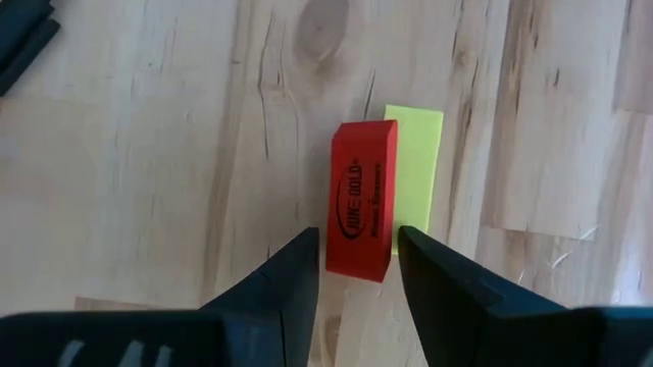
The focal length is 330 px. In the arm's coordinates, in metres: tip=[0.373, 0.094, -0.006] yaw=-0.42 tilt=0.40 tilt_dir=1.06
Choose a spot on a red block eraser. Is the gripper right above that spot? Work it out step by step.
Red block eraser: at (363, 213)
Where the gripper would land: (364, 241)
Gap right in the image ≈ -0.002 m
Gap up in the image ≈ 0.009 m
Image right, in the arm's axes = (cos(yaw), sin(yaw)) = (cos(-0.42), sin(-0.42)) = (0.913, -0.408)
Image up, in the arm's axes = (-sin(yaw), cos(yaw)) = (0.408, 0.913)
Move = gap right * image right + gap up * image up = -0.002 * (0.913, -0.408) + 0.009 * (0.408, 0.913) = (0.002, 0.009) m
Target = tip + move = (0.373, 0.094) + (0.002, 0.009) = (0.375, 0.103) m
Distance to move = sqrt(0.002^2 + 0.009^2) = 0.009 m
Lined up (within 0.02 m)? 0.009 < 0.02, so yes
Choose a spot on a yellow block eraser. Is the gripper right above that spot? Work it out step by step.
Yellow block eraser: at (417, 174)
Where the gripper would land: (364, 241)
Gap right in the image ≈ 0.017 m
Gap up in the image ≈ 0.022 m
Image right, in the arm's axes = (cos(yaw), sin(yaw)) = (cos(-0.42), sin(-0.42)) = (0.913, -0.408)
Image up, in the arm's axes = (-sin(yaw), cos(yaw)) = (0.408, 0.913)
Move = gap right * image right + gap up * image up = 0.017 * (0.913, -0.408) + 0.022 * (0.408, 0.913) = (0.024, 0.013) m
Target = tip + move = (0.373, 0.094) + (0.024, 0.013) = (0.397, 0.107) m
Distance to move = sqrt(0.024^2 + 0.013^2) = 0.027 m
Lined up (within 0.02 m)? 0.027 >= 0.02, so no
